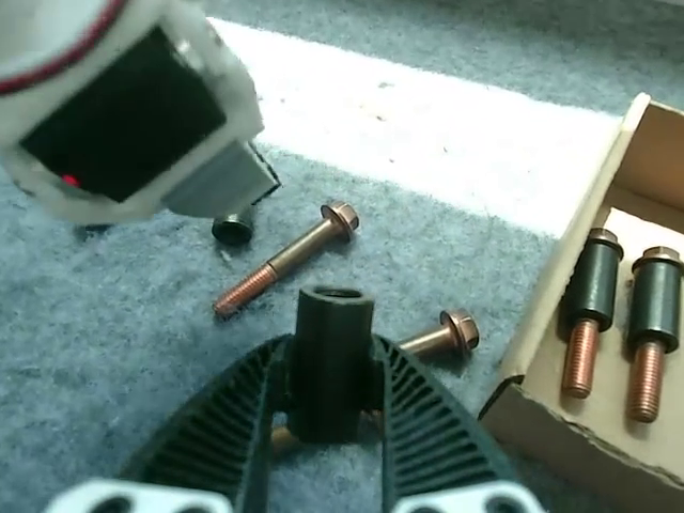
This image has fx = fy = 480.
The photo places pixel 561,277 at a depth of 15 cm.
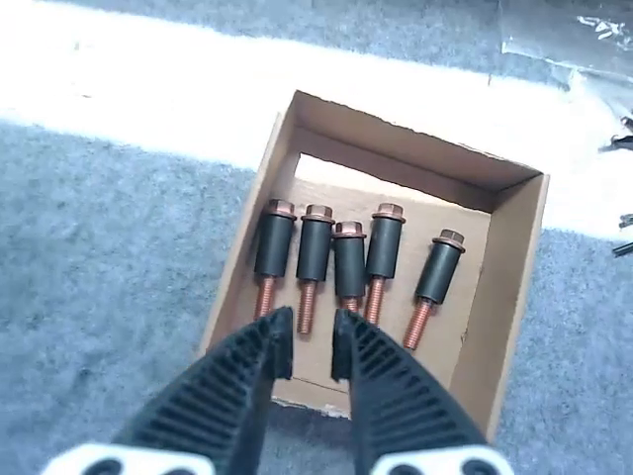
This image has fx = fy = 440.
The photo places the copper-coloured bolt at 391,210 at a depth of 26 cm.
